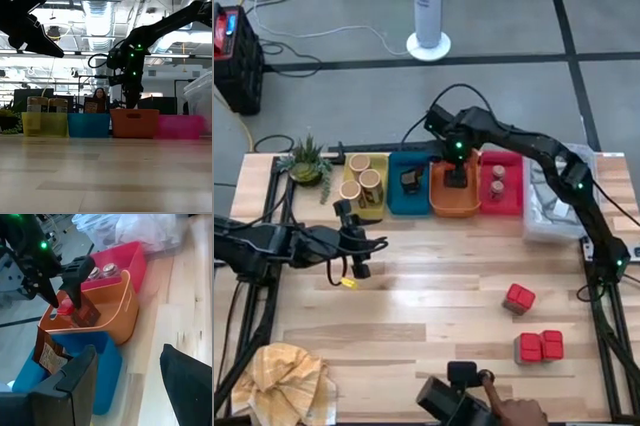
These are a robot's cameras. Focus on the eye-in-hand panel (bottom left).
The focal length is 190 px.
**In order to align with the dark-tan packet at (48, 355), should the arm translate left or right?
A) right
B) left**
B

